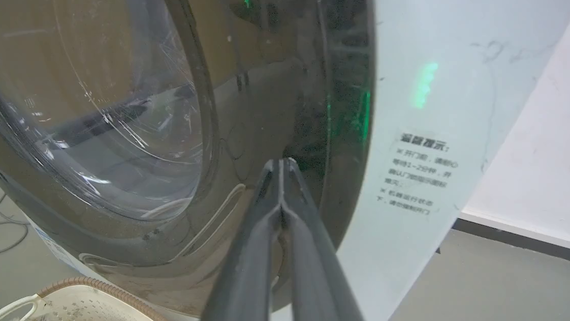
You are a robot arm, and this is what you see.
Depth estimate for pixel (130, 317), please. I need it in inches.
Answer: 13.7 inches.
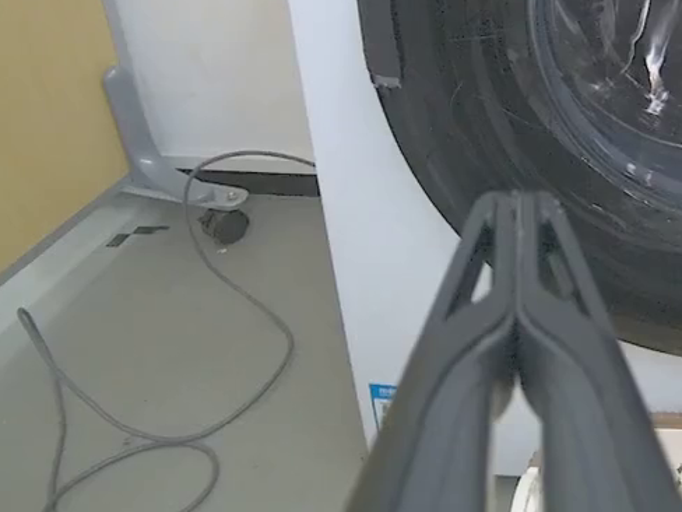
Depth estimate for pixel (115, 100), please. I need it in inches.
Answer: 44.7 inches.
